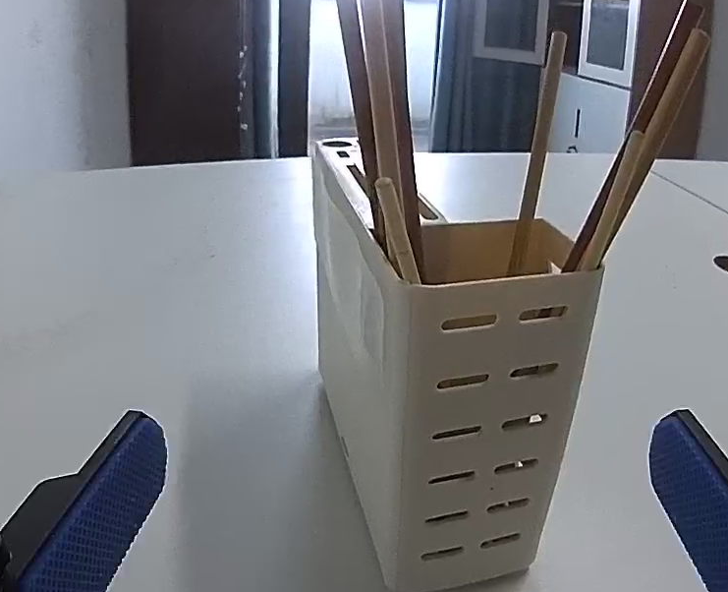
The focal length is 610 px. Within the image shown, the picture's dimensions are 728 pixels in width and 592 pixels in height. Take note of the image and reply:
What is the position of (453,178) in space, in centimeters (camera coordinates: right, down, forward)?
(12.2, -16.1, 81.5)

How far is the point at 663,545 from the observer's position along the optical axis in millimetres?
264

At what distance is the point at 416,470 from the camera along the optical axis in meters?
0.207

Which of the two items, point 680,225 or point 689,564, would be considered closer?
point 689,564

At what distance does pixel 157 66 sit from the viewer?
195.7cm

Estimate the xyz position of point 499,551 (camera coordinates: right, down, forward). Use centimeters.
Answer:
(5.7, 11.1, 24.2)

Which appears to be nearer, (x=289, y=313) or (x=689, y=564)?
(x=689, y=564)

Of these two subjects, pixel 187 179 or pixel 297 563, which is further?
pixel 187 179

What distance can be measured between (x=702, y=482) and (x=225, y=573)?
9.24 inches

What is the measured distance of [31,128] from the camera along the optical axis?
116.6cm

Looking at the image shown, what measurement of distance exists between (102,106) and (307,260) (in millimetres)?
1454

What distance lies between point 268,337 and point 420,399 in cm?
27.1

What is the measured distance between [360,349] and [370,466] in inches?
2.02

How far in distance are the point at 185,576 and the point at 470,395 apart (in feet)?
0.544

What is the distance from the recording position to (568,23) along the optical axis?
243.7 cm

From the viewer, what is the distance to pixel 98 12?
1.553m

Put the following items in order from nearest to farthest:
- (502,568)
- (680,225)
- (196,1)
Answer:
1. (502,568)
2. (680,225)
3. (196,1)

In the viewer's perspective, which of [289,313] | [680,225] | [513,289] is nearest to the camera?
[513,289]

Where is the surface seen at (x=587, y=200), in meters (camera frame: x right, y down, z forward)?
(0.291, -0.124, 0.747)

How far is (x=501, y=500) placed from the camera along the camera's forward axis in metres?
0.224

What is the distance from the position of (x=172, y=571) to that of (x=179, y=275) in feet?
1.071

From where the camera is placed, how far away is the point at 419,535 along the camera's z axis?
0.224 metres

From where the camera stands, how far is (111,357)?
41.6 centimetres
